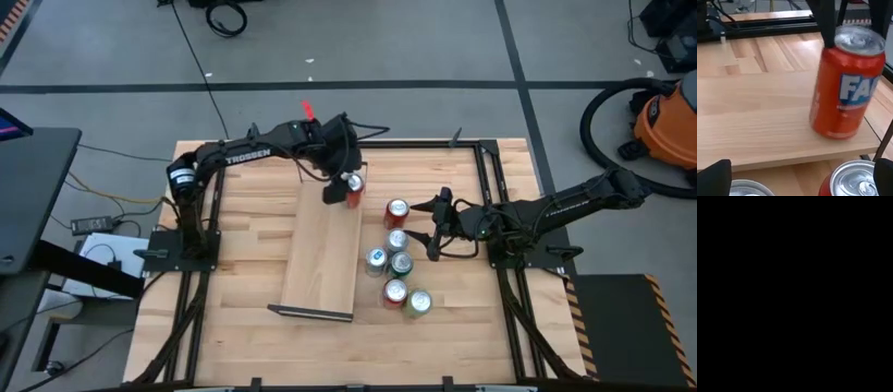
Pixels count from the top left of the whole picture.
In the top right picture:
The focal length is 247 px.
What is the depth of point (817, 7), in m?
0.228
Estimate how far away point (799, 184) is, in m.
0.311
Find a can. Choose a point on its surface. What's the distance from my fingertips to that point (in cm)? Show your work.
Where the fingertips would meet: at (806, 166), depth: about 10.9 cm
Can: at (845, 86), depth: about 24.8 cm
Ahead = object depth - fingertip depth = 24.8 - 10.9 = 13.9 cm
Right of the fingertips: about 5.3 cm
Down from the fingertips: about -5.7 cm
Distance = sqrt(ahead^2 + right^2 + down^2) = sqrt(13.9^2 + 5.3^2 + (-5.7)^2) = 15.9 cm
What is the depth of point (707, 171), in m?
0.088
